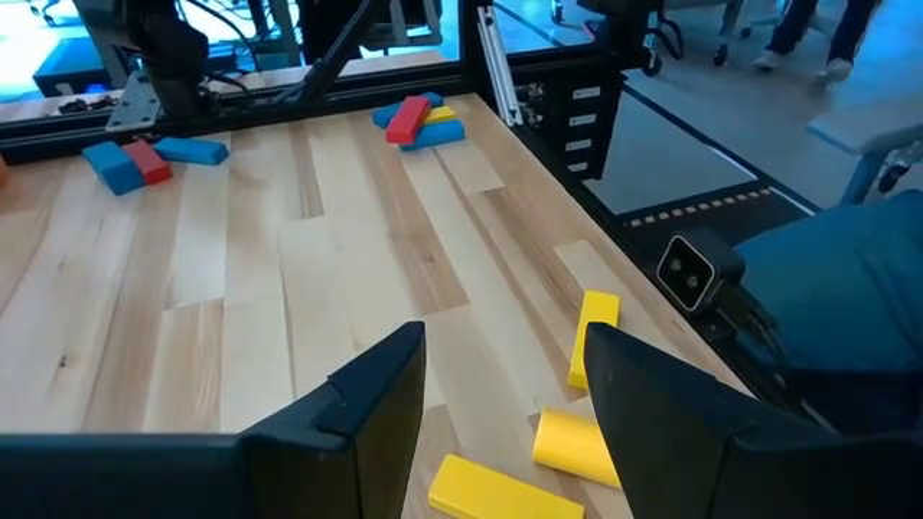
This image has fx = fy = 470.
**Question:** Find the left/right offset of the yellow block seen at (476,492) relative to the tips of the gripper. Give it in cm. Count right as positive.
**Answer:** -0.5

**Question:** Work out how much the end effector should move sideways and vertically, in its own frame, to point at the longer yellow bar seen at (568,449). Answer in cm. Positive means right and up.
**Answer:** (4.3, -11.7)

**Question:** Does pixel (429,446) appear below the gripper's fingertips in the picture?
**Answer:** yes

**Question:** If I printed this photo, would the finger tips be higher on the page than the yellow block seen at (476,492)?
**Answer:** yes

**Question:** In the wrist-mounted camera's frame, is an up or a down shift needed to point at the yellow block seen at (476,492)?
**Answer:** down

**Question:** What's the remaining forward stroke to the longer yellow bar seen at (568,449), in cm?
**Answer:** 9.8

